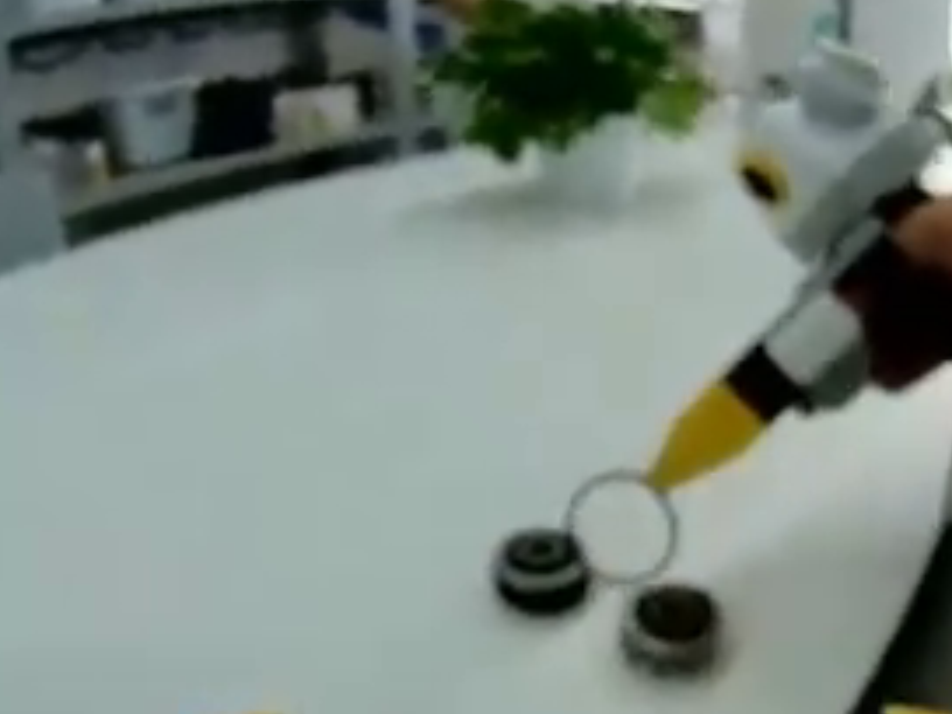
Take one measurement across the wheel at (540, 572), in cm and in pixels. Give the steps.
Physical span: about 4.2 cm
Edge pixels: (495, 572), (593, 572)
Span in the image = 593 - 495 = 98 px
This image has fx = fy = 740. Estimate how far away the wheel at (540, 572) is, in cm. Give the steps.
Depth = focal length * physical span / span in the image = 740 * 4.2 / 98 = 31.7 cm
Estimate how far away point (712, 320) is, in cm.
60.9
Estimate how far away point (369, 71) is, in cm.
291.4
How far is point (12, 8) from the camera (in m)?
1.433
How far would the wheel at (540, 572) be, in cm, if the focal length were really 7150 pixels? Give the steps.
Depth = focal length * physical span / span in the image = 7150 * 4.2 / 98 = 306.4 cm
